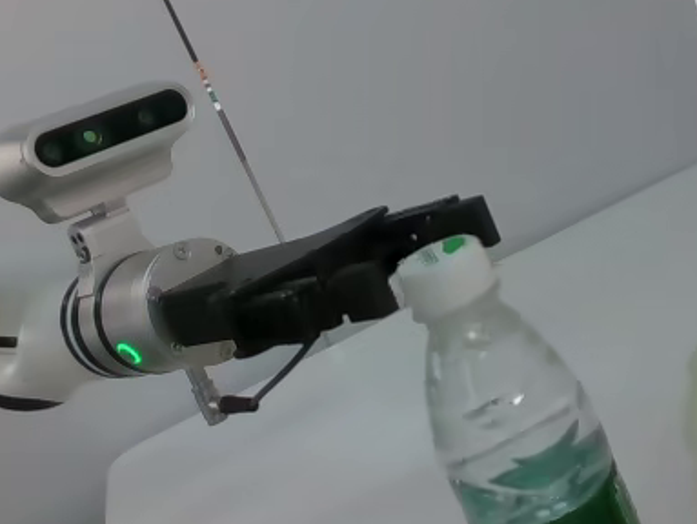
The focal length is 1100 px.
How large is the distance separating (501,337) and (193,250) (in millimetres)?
178

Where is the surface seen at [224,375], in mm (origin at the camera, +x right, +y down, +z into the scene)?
(-104, 96, 938)

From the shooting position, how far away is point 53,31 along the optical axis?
2.791 feet

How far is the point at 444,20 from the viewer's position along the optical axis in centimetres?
90.9

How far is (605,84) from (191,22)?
0.356 m

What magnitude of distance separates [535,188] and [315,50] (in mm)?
228

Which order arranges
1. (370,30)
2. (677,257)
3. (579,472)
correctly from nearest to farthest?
(579,472) → (677,257) → (370,30)

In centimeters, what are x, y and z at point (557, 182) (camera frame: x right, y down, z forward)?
(18.4, -7.0, 96.1)

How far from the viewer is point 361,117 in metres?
0.915

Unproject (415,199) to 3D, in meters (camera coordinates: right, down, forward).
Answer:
(0.058, -0.054, 0.940)

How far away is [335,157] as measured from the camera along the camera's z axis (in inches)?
36.19

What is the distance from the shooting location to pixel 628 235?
0.876 m

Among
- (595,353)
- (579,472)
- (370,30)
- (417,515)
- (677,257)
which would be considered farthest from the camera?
(370,30)

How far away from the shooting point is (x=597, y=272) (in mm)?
833

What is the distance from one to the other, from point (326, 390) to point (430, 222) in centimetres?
42.9

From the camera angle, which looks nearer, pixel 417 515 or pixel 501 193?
pixel 417 515

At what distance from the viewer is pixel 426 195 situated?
37.09 inches

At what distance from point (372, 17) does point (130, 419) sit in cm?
38.4

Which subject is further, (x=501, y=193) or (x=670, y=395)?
(x=501, y=193)

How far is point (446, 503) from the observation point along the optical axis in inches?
23.92

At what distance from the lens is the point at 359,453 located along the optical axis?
71.5 cm

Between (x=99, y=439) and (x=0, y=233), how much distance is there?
0.184 metres

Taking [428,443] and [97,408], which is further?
[97,408]
